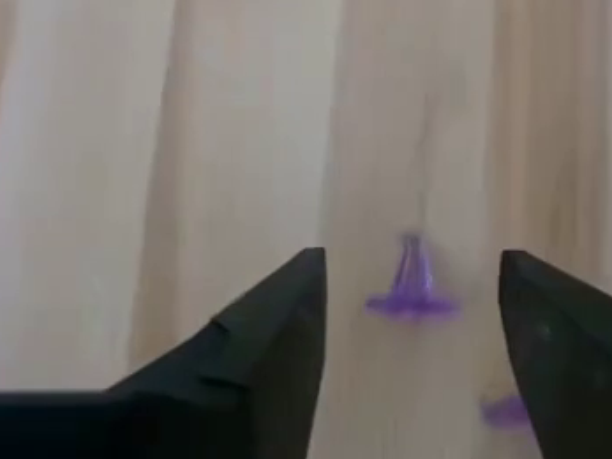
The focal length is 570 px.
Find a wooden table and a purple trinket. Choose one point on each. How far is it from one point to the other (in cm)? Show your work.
Wooden table: pixel (59, 117), depth ~ 15.4 cm
Purple trinket: pixel (410, 286), depth ~ 15.3 cm
Gap in the image plane ~ 10.5 cm
Depth gap = 15.4 - 15.3 = 0.1 cm
Distance = sqrt(gap in the image plane**2 + depth gap**2) = sqrt(10.5**2 + 0.1**2) = 10.5 cm
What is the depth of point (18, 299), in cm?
14.7
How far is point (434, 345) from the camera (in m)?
0.15
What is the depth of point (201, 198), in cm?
15.3
